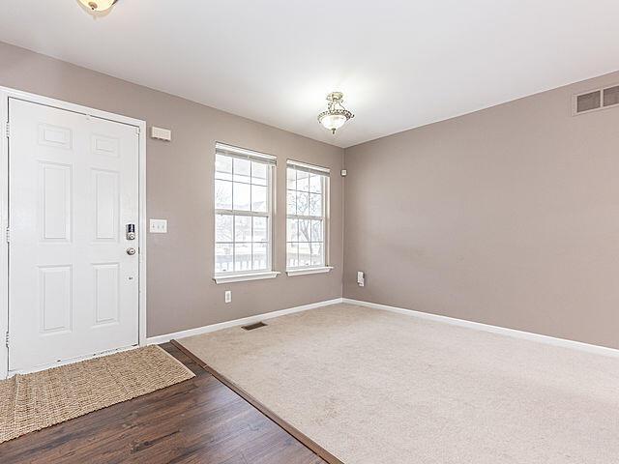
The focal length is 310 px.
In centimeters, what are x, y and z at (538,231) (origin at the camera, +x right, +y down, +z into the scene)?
(239, -1, 323)

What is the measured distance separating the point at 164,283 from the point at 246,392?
5.21 ft

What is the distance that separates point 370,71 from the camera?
278 cm

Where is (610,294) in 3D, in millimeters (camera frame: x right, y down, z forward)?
(2753, 570, 2824)

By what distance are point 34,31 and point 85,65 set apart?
1.45 feet

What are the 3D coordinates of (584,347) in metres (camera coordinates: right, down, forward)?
(2.63, 1.10, 2.95)

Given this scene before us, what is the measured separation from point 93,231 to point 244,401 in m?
1.98

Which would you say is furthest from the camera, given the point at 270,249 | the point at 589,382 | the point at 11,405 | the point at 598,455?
the point at 270,249

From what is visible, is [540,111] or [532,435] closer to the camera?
[532,435]

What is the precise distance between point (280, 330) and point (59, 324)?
2033 mm

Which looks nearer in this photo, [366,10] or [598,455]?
[598,455]

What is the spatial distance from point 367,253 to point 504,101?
258 cm

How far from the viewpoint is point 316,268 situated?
4.70 m

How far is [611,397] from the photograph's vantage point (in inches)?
81.7

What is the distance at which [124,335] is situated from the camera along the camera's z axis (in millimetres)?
2885

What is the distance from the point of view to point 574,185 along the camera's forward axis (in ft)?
9.89

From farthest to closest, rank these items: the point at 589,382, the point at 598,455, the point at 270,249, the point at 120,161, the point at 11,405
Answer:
the point at 270,249 > the point at 120,161 > the point at 589,382 > the point at 11,405 > the point at 598,455

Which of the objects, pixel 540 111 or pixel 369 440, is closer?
pixel 369 440

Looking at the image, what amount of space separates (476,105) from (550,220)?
4.88 feet

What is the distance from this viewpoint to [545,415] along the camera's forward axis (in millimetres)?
1870

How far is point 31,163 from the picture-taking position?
2.43 m

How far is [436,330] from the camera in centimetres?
360

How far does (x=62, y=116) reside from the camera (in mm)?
2588
